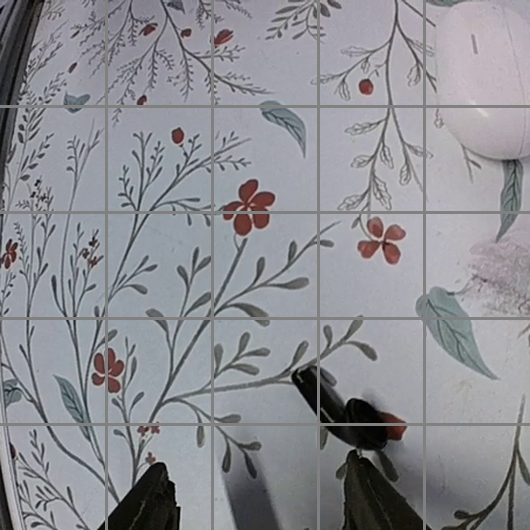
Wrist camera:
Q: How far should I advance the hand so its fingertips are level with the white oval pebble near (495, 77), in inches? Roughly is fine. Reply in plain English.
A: 2 inches along the approach axis.
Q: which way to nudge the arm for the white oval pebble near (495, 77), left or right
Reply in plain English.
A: My answer: right.
